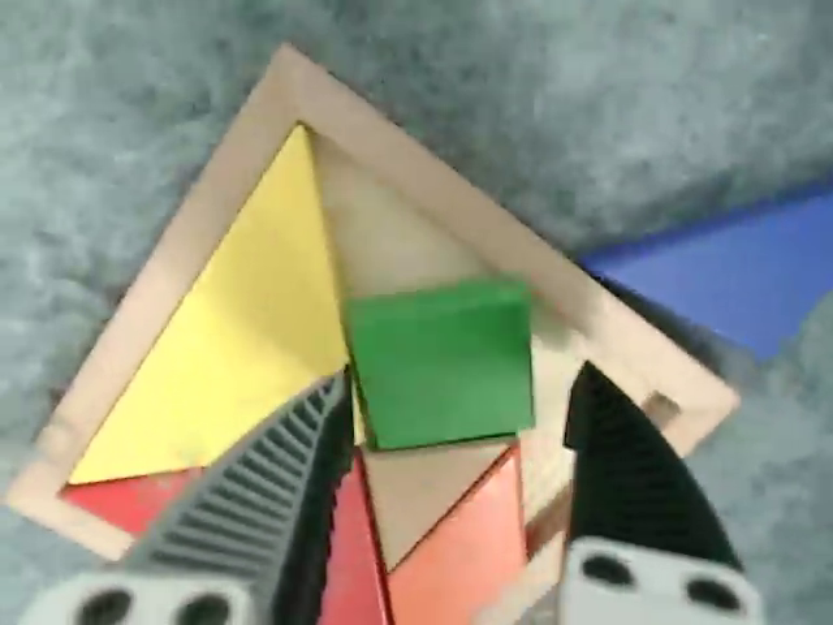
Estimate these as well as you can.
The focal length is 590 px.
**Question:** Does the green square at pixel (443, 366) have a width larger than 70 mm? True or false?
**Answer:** false

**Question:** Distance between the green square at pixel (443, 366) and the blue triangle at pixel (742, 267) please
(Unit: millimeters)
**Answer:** 57 mm

